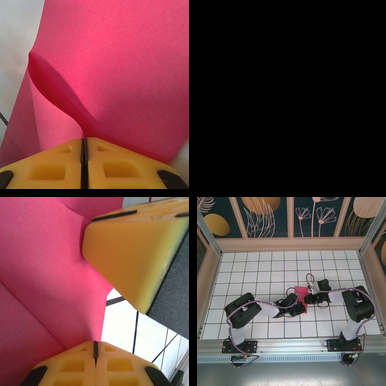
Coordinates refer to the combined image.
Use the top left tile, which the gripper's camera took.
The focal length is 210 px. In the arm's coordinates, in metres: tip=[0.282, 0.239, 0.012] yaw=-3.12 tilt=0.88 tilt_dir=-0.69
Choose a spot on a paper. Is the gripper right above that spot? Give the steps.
Paper: at (145, 32)
Going straight down, the gripper lands at: (91, 147)
Gap right in the picture ≈ 0.030 m
Gap up in the picture ≈ 0.047 m
Picture right, in the arm's axes = (cos(yaw), sin(yaw)) = (cos(-3.12), sin(-3.12)) = (-1.000, -0.022)
Picture up, in the arm's axes = (-sin(yaw), cos(yaw)) = (0.022, -1.000)
Move = gap right × picture right + gap up × picture up = 0.030 × (-1.000, -0.022) + 0.047 × (0.022, -1.000) = (-0.029, -0.048) m
Goal = tip + move = (0.282, 0.239) + (-0.029, -0.048) = (0.253, 0.191) m
Length of the move = √((-0.029)² + (-0.048)²) = 0.056 m
Lined up (within 0.02 m)? 0.056 ≥ 0.02, so no
